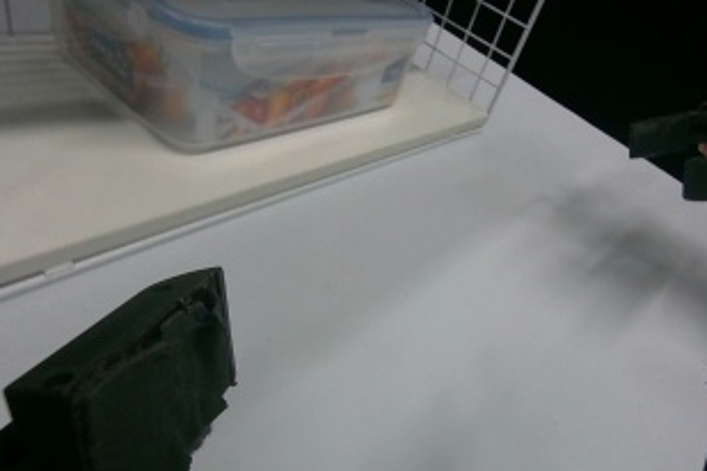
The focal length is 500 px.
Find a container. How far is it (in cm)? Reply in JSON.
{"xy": [232, 72], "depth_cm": 22.7}
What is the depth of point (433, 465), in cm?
18.9
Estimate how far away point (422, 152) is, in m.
0.363
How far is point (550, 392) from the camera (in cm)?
23.9
